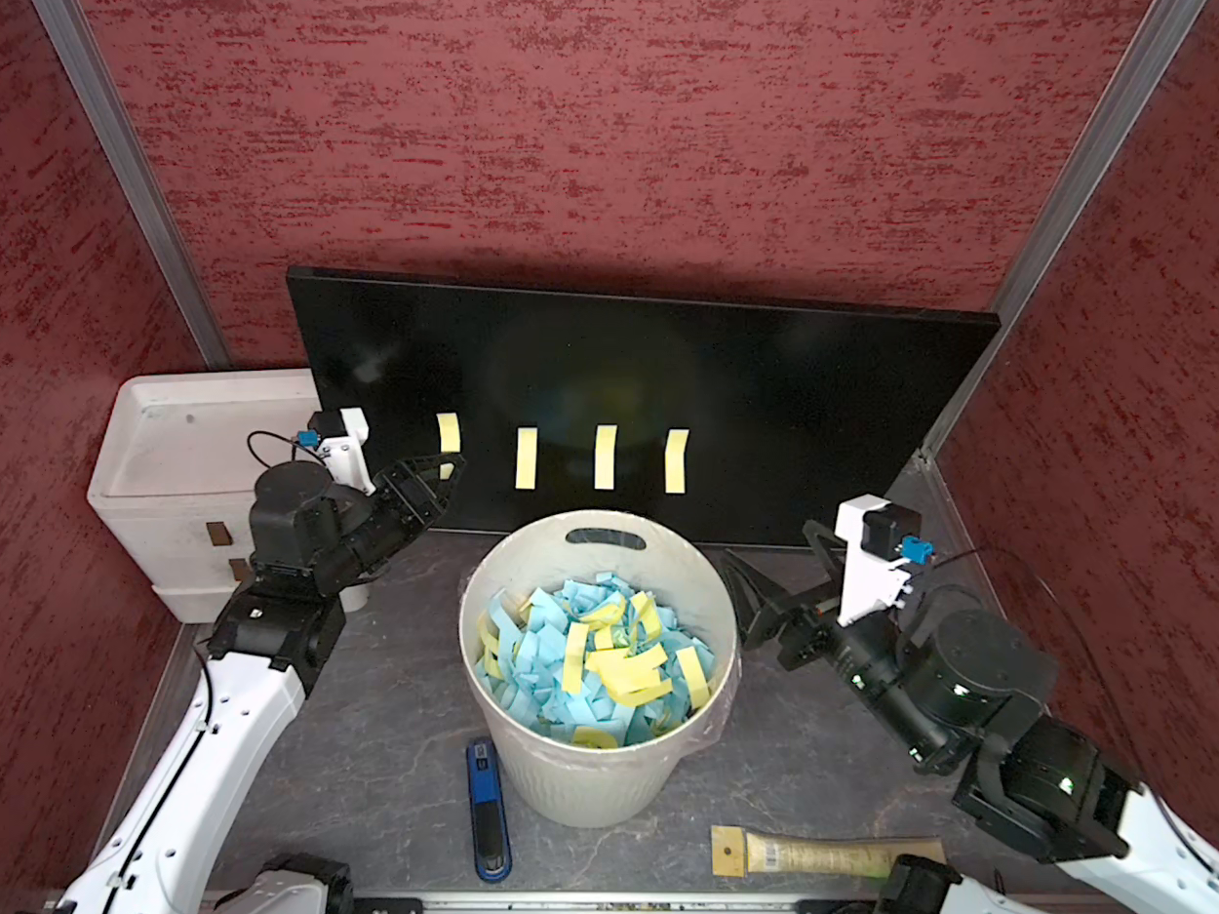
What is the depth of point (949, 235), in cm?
97.9
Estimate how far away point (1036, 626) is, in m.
1.005
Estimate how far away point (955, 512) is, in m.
1.204
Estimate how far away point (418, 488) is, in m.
0.650
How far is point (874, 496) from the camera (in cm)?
51.4
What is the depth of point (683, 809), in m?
0.843
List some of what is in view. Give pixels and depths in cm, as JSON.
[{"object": "blue black utility knife", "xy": [485, 781], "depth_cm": 83.0}]
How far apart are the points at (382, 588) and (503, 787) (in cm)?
34.4
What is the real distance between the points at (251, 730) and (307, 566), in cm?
12.7
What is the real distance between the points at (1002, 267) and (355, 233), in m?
0.923
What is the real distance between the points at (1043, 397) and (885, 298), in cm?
25.7
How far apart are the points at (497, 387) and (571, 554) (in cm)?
26.5
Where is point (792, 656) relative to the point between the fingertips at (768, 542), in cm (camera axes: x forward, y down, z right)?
-7.0, 8.3, -0.2
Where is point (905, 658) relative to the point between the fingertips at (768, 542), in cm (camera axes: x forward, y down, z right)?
-10.4, 7.7, 6.7
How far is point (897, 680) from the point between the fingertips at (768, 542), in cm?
15.4
